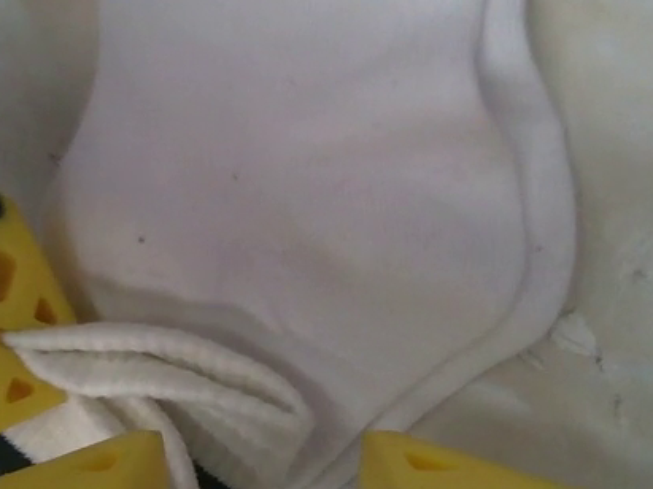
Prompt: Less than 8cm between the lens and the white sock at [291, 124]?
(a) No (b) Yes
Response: (a)

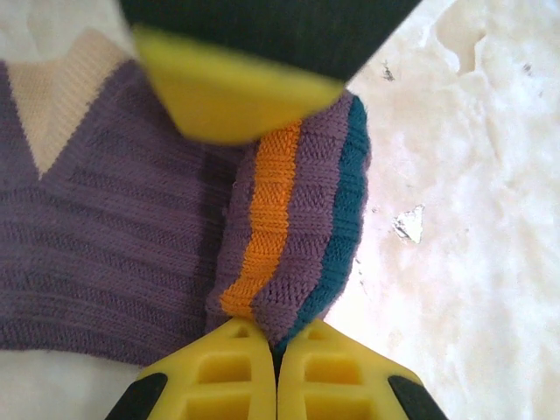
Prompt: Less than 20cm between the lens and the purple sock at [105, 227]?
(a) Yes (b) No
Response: (a)

